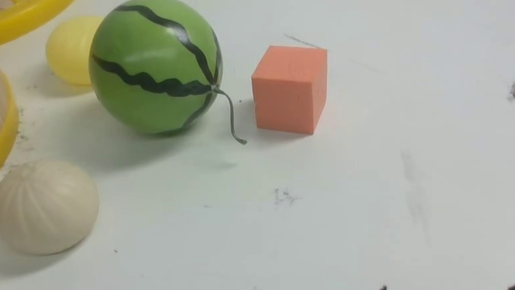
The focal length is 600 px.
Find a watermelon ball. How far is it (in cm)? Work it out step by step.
Location: (155, 54)
Edge pixels: (97, 96), (222, 62)
Span in the image = √((222 − 97)² + (96 − 62)²) = 130 px
Real span ≈ 7.2 cm
Depth = focal length × real span ÷ span in the image = 600 × 7.2 ÷ 130 = 33.2 cm
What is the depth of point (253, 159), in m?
0.34
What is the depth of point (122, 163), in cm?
35.6
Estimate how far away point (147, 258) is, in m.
0.30
